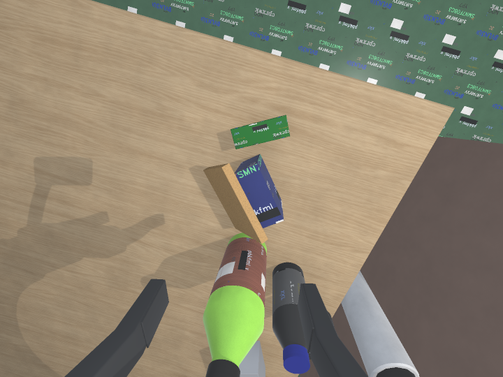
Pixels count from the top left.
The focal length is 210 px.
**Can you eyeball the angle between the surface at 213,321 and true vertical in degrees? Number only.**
30

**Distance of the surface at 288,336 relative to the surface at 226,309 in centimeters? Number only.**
9.6

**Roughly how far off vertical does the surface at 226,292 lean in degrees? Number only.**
0

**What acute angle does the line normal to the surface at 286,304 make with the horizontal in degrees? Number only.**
0

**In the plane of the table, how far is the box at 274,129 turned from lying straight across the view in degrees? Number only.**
14

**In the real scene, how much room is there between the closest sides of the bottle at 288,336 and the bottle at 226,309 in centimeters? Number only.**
2.5

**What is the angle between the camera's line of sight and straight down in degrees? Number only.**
20

